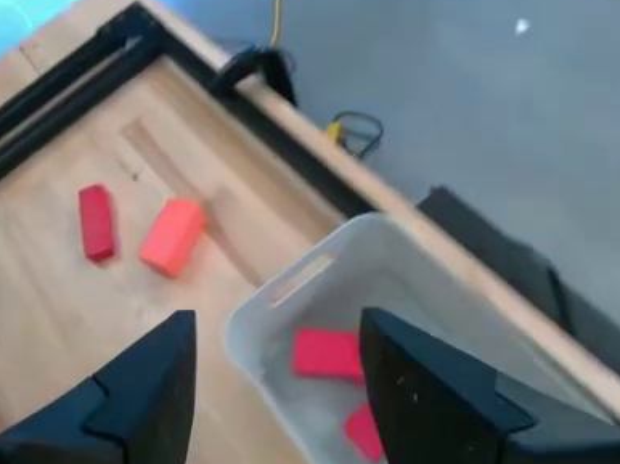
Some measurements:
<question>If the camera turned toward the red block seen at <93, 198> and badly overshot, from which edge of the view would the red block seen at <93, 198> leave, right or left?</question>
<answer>Right</answer>
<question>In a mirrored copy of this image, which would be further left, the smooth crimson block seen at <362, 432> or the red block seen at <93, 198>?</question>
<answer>The smooth crimson block</answer>
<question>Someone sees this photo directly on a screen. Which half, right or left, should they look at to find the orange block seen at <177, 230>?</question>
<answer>Left</answer>
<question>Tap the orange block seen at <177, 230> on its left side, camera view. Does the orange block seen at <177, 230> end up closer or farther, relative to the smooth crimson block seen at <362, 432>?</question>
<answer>Closer</answer>
